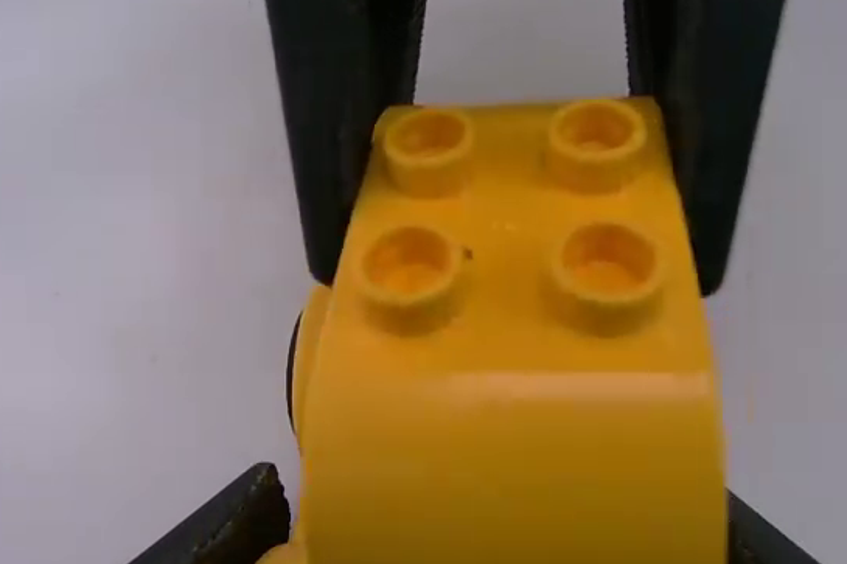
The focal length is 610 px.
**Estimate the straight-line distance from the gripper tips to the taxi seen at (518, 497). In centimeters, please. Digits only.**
5.1

